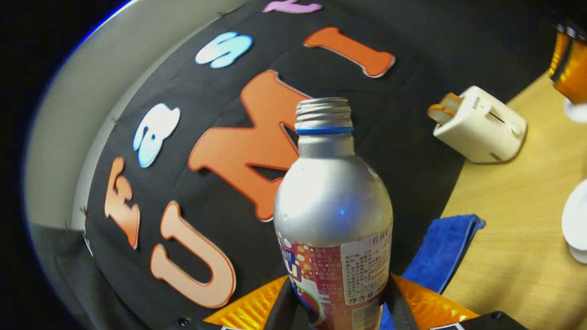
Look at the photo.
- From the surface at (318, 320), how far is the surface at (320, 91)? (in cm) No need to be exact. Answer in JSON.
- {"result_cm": 59}
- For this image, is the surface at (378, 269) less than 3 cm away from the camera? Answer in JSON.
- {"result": false}
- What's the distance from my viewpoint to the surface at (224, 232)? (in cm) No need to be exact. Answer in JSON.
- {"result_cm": 49}
